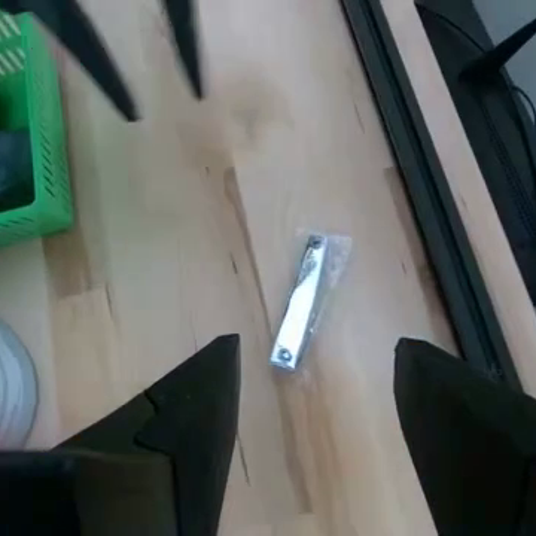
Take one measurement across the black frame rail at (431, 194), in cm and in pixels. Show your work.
Real span ≈ 2.1 cm
Edges: (411, 202), (449, 188)
Span in the image = √((449 - 411)² + (202 - 188)²) = 40 px
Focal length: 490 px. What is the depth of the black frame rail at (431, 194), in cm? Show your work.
Depth = focal length · real span / span in the image = 490 · 2.1 / 40 = 25.7 cm
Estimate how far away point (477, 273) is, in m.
0.255
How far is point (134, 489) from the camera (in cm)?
4.8
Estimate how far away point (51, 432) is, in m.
0.279
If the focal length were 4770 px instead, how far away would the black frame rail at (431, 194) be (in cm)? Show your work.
Depth = focal length · real span / span in the image = 4770 · 2.1 / 40 = 250.4 cm
